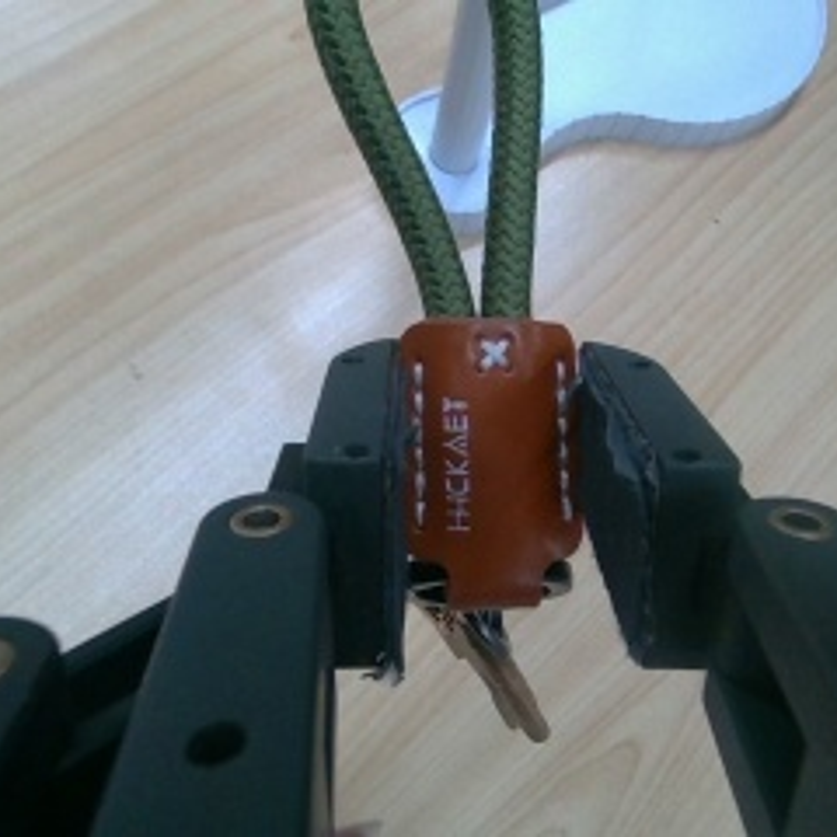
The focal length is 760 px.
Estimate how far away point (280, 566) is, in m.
0.070
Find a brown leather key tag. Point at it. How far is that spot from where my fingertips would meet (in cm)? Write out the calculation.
Where the fingertips would meet: at (510, 432), depth ~ 11.2 cm
Brown leather key tag: at (486, 367), depth ~ 10.4 cm
Ahead = object depth - fingertip depth = 10.4 - 11.2 = -0.8 cm
Right of the fingertips ~ -0.4 cm
Down from the fingertips ~ -0.9 cm
Distance = sqrt(ahead**2 + right**2 + down**2) = sqrt((-0.8)**2 + (-0.4)**2 + (-0.9)**2) = 1.3 cm
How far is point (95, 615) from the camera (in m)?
0.240
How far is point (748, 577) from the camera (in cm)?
7.3
